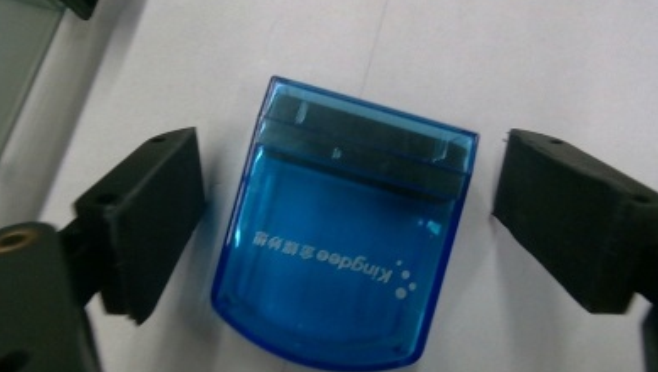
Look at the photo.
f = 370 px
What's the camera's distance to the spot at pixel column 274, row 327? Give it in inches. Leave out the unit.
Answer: 3.1
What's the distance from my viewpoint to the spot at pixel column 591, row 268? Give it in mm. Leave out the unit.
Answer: 66
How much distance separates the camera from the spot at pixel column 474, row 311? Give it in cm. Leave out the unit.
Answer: 9.9
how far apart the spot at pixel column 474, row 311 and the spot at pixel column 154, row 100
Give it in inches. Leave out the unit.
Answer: 4.2
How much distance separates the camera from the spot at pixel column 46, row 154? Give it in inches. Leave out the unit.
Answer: 3.9
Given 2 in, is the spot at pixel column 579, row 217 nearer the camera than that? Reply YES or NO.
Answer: NO
